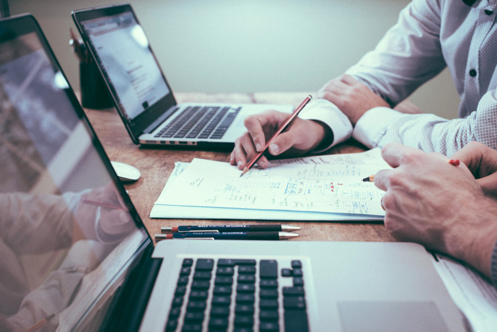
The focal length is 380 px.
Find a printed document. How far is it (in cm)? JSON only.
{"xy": [275, 188], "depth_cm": 41.3}
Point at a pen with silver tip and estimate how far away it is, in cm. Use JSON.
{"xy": [227, 235], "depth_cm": 34.2}
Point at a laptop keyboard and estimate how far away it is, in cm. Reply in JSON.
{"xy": [200, 123], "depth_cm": 59.1}
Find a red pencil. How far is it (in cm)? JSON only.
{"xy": [276, 133], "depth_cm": 47.1}
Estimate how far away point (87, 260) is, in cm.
28.4
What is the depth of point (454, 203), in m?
0.33
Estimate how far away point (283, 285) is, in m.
0.28
